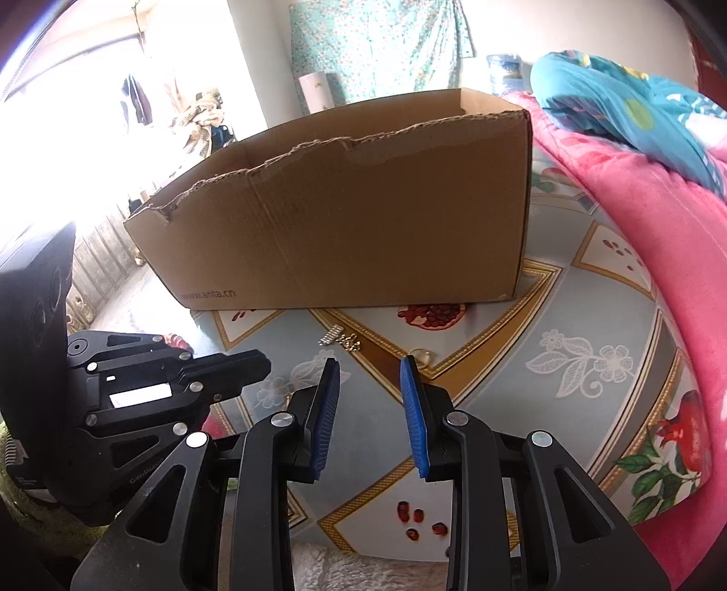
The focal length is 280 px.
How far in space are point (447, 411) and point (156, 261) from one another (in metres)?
0.25

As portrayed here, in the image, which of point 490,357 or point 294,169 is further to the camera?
point 490,357

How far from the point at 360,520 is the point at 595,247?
22.0 cm

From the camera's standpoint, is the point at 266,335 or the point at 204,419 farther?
the point at 266,335

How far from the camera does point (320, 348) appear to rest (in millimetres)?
174

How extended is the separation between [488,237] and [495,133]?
55mm

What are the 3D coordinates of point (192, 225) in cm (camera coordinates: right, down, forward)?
(-12.0, -4.9, 15.5)

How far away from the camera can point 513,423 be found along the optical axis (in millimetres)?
110

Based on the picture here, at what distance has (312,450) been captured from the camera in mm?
71

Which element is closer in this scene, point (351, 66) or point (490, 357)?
point (490, 357)

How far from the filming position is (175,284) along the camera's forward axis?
0.690 feet

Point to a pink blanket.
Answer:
(659,218)

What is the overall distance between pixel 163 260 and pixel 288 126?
22.6 centimetres

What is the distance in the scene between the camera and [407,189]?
0.12 m

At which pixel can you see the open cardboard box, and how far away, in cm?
[364, 204], 13.1 cm

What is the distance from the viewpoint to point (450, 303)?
0.17 metres

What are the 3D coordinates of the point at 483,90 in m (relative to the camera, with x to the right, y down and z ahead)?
(0.804, -1.505, 1.476)

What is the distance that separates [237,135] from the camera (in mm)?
1597

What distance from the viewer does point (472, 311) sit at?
167 mm
